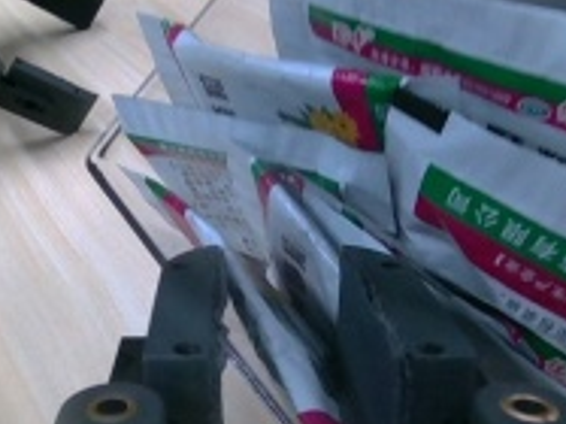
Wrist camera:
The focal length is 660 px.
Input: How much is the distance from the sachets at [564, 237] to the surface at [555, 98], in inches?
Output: Approximately 0.8 inches.
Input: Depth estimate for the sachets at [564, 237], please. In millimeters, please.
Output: Depth: 99 millimeters.
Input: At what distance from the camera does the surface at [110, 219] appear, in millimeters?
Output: It's about 260 millimeters away.
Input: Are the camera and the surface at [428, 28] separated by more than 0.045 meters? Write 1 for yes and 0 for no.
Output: 1
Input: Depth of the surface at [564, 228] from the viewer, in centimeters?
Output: Depth: 9.8 centimeters.
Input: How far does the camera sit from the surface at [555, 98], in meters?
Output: The camera is 0.094 meters from the surface at [555, 98].
